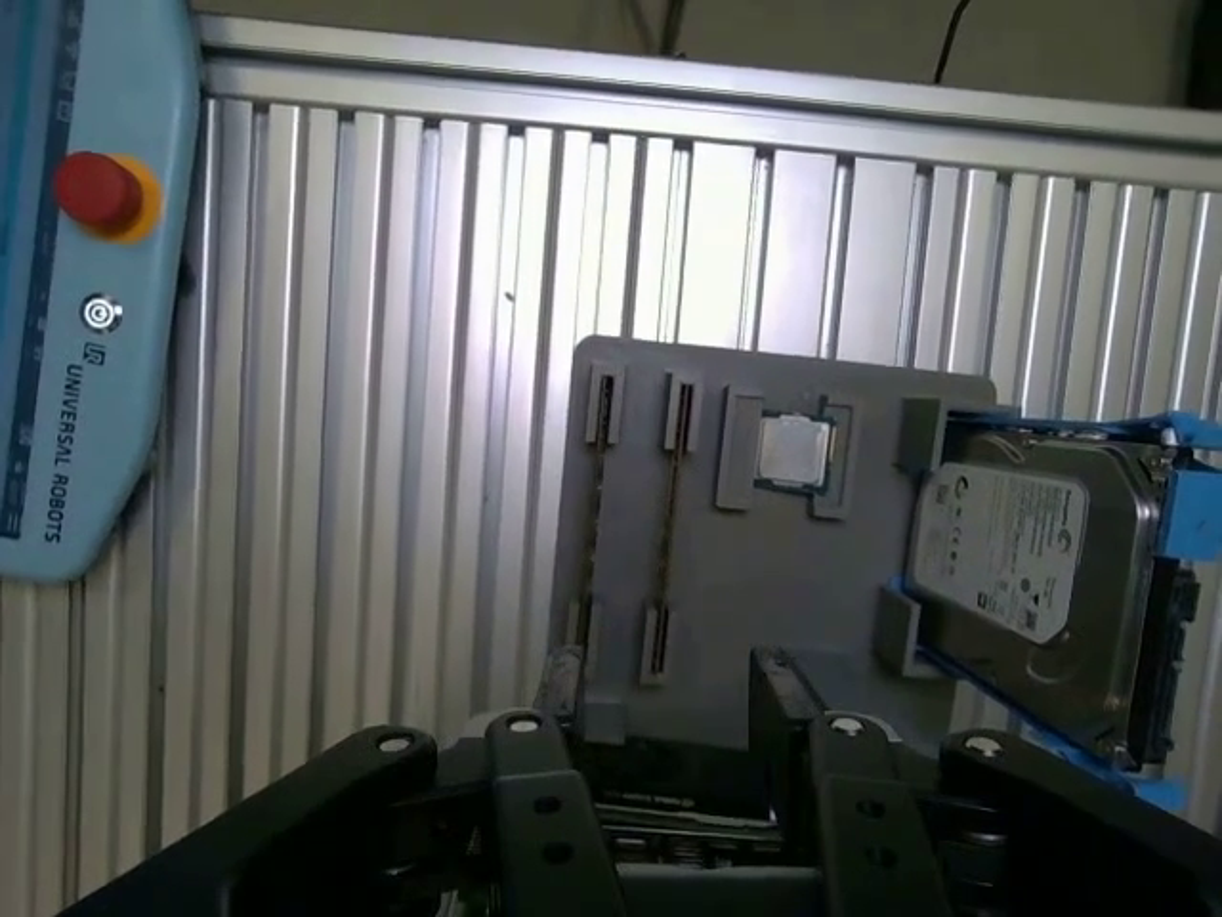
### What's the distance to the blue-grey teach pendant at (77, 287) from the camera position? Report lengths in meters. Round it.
Roughly 0.32 meters.

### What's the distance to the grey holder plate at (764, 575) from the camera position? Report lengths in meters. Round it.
Roughly 0.37 meters.

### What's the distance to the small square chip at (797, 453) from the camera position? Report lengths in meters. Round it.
Roughly 0.35 meters.

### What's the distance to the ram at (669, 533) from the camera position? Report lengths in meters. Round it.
Roughly 0.36 meters.

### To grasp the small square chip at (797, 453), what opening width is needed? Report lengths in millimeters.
I'd put it at 32 millimeters.

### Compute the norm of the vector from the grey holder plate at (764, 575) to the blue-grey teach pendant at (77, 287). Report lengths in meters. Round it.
Around 0.34 meters.

